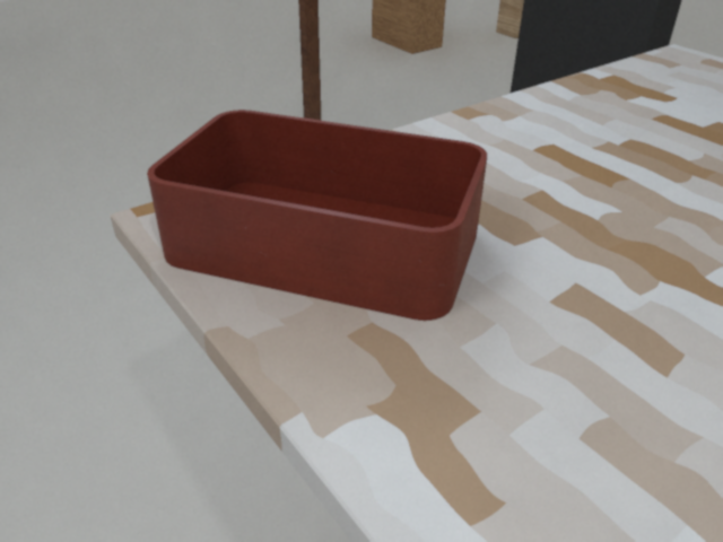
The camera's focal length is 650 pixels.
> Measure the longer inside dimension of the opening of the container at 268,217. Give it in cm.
26.5
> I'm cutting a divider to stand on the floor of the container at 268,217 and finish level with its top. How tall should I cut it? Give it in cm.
8.2
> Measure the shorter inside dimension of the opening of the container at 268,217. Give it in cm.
15.6
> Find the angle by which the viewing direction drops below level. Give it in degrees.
36
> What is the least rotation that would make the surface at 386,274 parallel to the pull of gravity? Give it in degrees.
0
